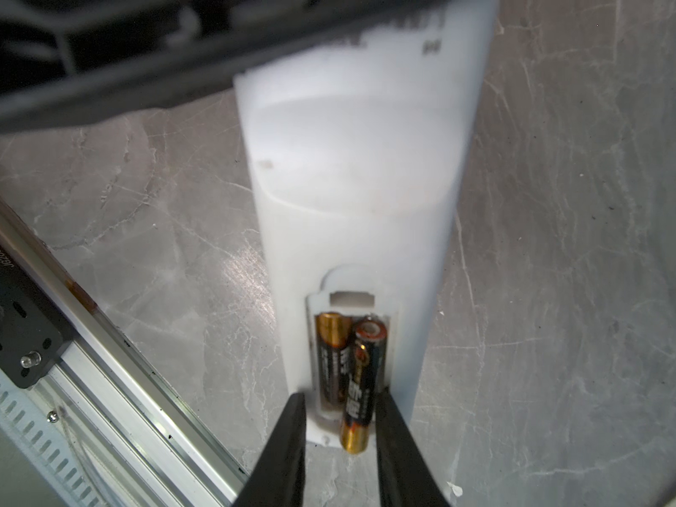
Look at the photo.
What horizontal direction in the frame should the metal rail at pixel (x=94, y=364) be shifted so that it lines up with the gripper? right
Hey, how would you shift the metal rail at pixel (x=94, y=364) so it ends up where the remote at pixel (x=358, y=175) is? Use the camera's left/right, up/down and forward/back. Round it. right by 22 centimetres, up by 11 centimetres, back by 19 centimetres
